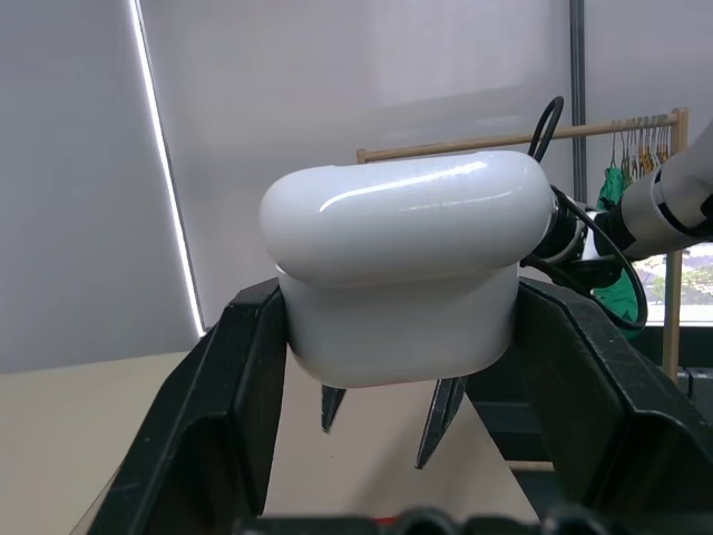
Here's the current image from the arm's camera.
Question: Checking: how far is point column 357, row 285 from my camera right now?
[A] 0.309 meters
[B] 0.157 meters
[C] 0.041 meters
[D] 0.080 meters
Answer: [D] 0.080 meters

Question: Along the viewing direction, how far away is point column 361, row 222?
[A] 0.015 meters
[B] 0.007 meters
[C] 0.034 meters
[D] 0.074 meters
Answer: [D] 0.074 meters

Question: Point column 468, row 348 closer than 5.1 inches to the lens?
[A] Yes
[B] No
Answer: [A] Yes

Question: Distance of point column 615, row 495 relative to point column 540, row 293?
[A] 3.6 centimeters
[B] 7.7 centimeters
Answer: [A] 3.6 centimeters

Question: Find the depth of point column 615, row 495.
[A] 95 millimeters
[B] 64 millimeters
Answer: [B] 64 millimeters

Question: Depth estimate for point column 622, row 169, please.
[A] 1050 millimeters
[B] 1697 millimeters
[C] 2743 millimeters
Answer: [A] 1050 millimeters

